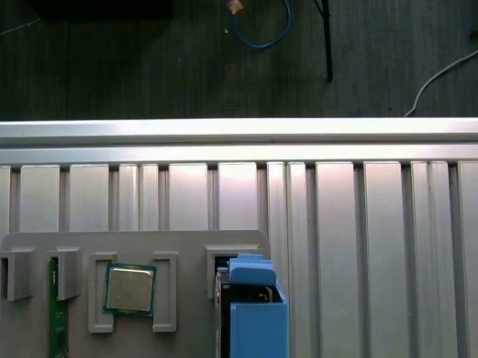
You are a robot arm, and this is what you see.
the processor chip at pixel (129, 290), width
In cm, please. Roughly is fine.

Roughly 3 centimeters

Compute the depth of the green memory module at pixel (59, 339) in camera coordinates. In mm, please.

Roughly 260 millimeters

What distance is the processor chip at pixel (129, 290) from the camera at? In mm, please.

Roughly 265 millimeters

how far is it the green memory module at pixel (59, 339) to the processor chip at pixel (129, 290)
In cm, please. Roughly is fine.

Roughly 6 centimeters

